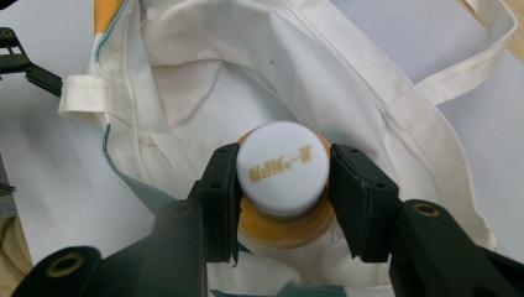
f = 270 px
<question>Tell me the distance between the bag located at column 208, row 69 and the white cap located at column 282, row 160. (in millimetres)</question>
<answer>~195 mm.</answer>
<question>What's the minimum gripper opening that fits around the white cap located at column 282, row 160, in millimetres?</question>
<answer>~30 mm.</answer>
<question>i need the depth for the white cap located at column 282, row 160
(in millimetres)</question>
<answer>~89 mm.</answer>
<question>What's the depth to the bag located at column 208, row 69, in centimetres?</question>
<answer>~25.8 cm.</answer>
